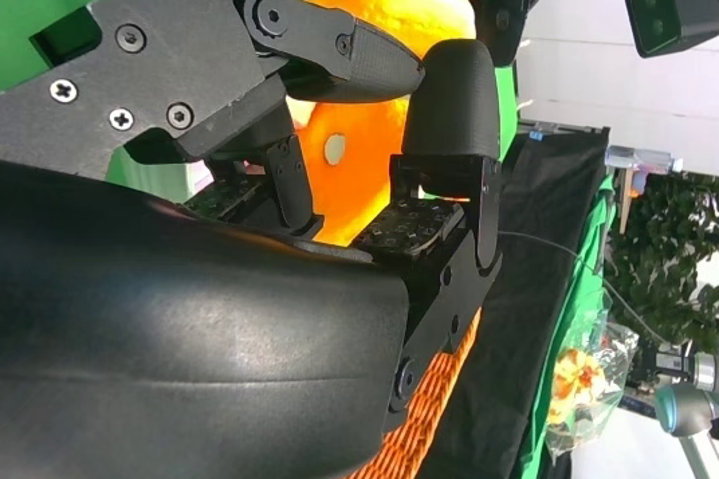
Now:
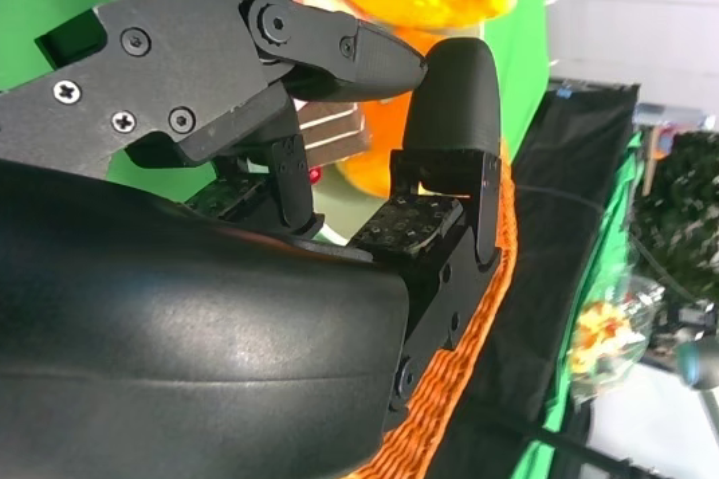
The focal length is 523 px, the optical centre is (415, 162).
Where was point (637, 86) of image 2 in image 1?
[608, 129]
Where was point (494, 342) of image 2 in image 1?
[465, 394]
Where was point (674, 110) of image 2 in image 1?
[643, 153]
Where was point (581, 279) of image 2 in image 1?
[555, 327]
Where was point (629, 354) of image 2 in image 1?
[607, 403]
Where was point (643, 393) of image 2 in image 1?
[623, 440]
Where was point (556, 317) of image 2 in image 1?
[529, 367]
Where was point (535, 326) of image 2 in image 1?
[509, 376]
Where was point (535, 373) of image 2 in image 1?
[509, 427]
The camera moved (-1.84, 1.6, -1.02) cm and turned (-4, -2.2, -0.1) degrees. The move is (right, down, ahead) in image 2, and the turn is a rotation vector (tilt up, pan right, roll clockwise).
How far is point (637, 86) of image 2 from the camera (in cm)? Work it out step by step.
In image 1: (608, 129)
Lens distortion: small
Corrected for the turn = (608, 129) rotated by (4, 2.2, 0.1) degrees = (633, 92)
Parallax in y = 92 − 86 = 6 px, too small to triangulate
Depth ≈ 126.3 cm
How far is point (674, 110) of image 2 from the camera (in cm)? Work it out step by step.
In image 1: (643, 153)
Lens distortion: small
Corrected for the turn = (643, 153) rotated by (4, 2.2, 0.1) degrees = (668, 116)
Parallax in x = 668 − 674 = -6 px, too small to triangulate
Depth ≈ 123.0 cm
